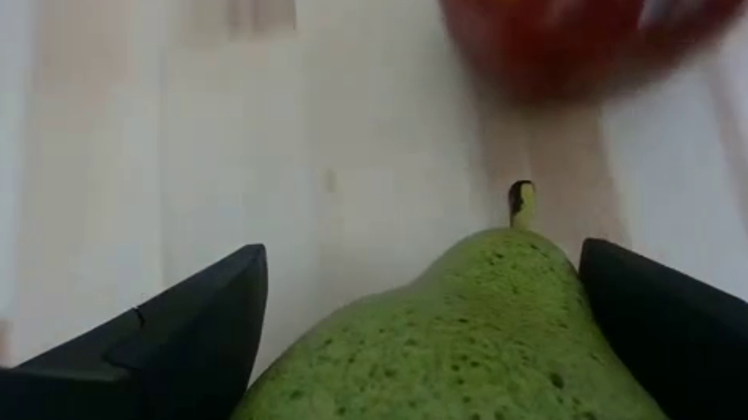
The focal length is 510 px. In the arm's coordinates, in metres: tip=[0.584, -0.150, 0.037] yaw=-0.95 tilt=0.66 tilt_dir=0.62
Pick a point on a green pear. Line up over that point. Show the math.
Green pear: pixel (463, 347)
Where the gripper would land: (410, 285)
Gap right in the picture ≈ 0.002 m
Gap up in the picture ≈ -0.016 m
Picture right, in the arm's axes = (cos(yaw), sin(yaw)) = (cos(-0.95), sin(-0.95)) = (0.582, -0.813)
Picture up, in the arm's axes = (-sin(yaw), cos(yaw)) = (0.813, 0.582)
Move = gap right × picture right + gap up × picture up = 0.002 × (0.582, -0.813) + (-0.016) × (0.813, 0.582) = (-0.012, -0.011) m
Goal = tip + move = (0.584, -0.150) + (-0.012, -0.011) = (0.572, -0.161) m
Distance to move = √((-0.012)² + (-0.011)²) = 0.016 m
Already lined up (within 0.02 m)? 0.016 < 0.02, so yes
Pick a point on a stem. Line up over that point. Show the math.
Stem: pixel (522, 201)
Where the gripper would land: (410, 285)
Gap right in the picture ≈ 0.033 m
Gap up in the picture ≈ 0.023 m
Picture right, in the arm's axes = (cos(yaw), sin(yaw)) = (cos(-0.95), sin(-0.95)) = (0.582, -0.813)
Picture up, in the arm's axes = (-sin(yaw), cos(yaw)) = (0.813, 0.582)
Move = gap right × picture right + gap up × picture up = 0.033 × (0.582, -0.813) + 0.023 × (0.813, 0.582) = (0.038, -0.013) m
Goal = tip + move = (0.584, -0.150) + (0.038, -0.013) = (0.622, -0.163) m
Distance to move = √(0.038² + (-0.013)²) = 0.040 m
Already lined up (within 0.02 m)? 0.040 ≥ 0.02, so no
